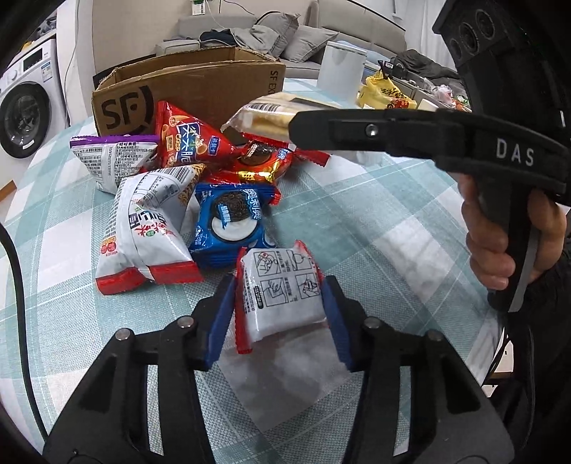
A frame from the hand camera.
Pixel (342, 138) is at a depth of 10.2 cm.
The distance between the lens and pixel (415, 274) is 20.0 cm.
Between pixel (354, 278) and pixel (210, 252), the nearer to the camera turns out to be pixel (210, 252).
